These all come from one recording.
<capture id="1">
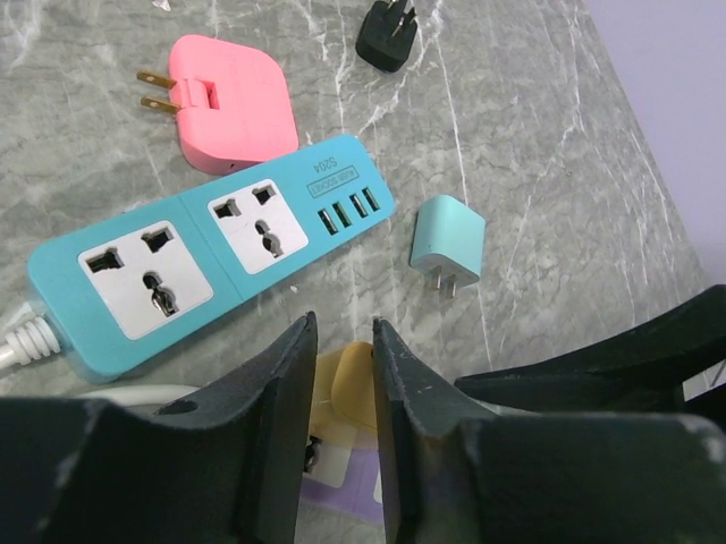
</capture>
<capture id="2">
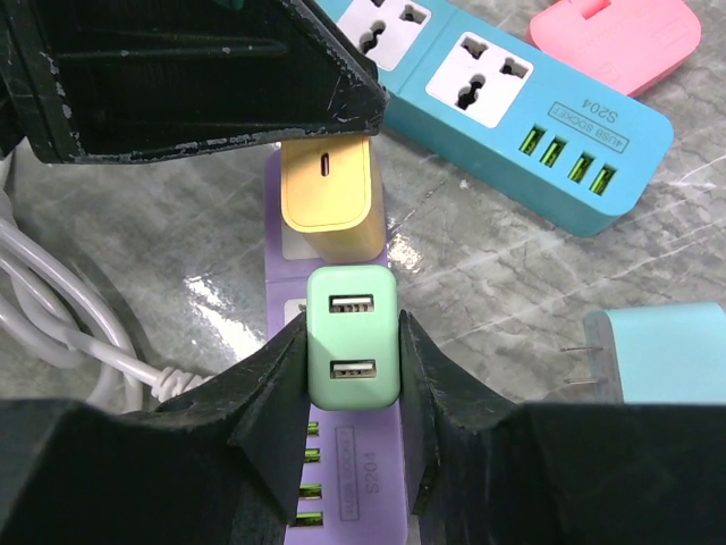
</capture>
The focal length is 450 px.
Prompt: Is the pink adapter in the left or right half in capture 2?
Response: Right

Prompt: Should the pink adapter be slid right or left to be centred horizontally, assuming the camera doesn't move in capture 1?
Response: Right

